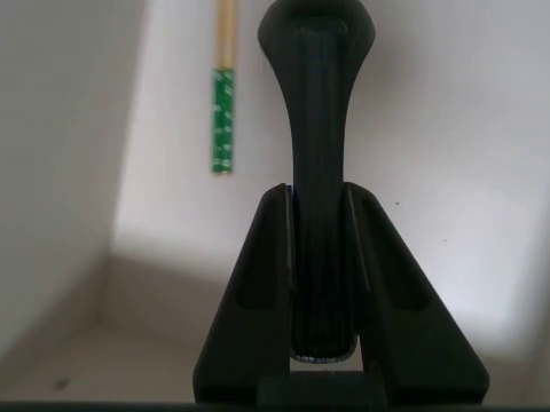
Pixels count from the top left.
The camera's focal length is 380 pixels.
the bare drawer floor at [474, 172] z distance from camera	24.9 centimetres.
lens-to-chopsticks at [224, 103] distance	27.1 centimetres.
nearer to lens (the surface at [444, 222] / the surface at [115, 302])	The surface at [444, 222].
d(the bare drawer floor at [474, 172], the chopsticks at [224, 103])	18.2 centimetres.
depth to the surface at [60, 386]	24.0 centimetres.
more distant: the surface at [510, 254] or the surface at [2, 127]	The surface at [510, 254].
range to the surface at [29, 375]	24.4 centimetres.
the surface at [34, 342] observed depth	25.1 centimetres.
